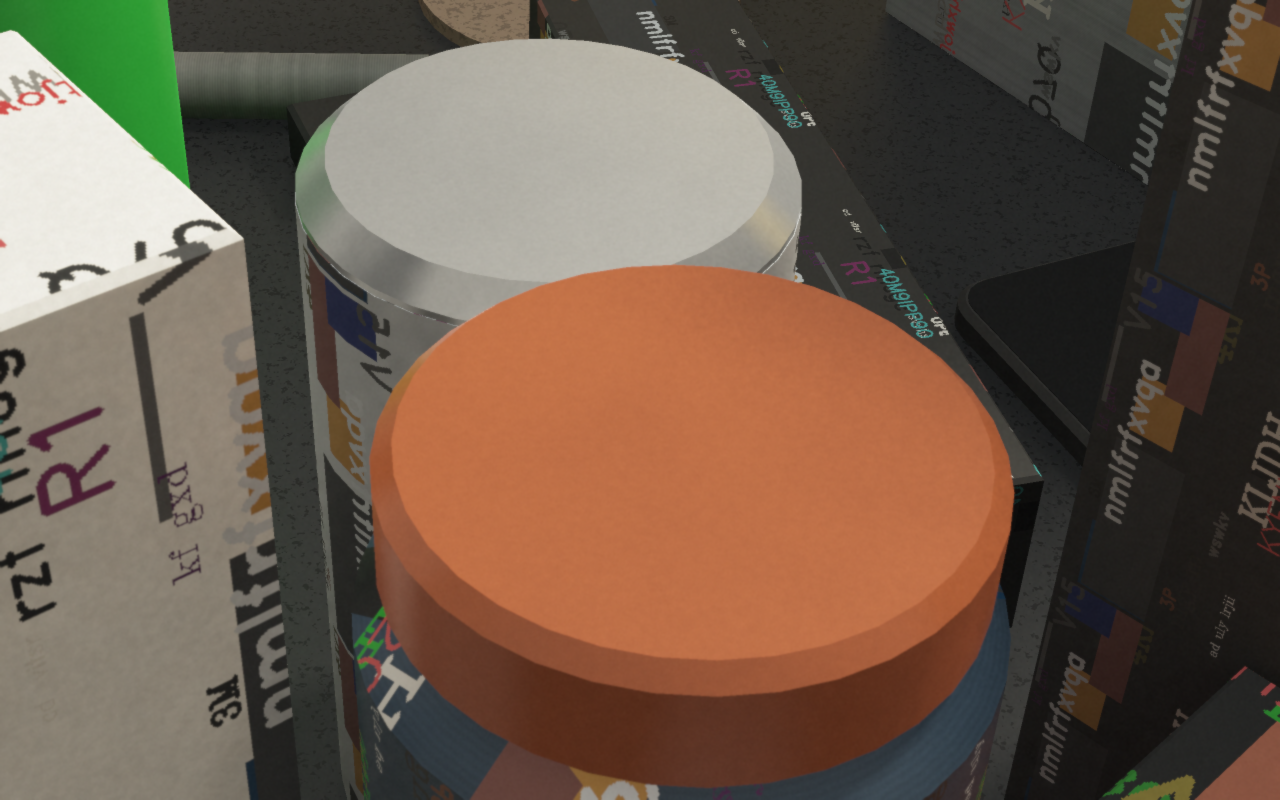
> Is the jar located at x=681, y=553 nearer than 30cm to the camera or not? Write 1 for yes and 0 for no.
1
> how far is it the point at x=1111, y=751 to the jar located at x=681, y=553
~14.5cm.
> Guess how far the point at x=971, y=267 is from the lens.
~45.8cm.
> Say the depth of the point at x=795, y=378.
~18.8cm.
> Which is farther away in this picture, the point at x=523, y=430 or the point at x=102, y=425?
The point at x=523, y=430.
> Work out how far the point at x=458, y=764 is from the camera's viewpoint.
~17.5cm.
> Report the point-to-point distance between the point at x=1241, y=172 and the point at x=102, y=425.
~14.1cm.
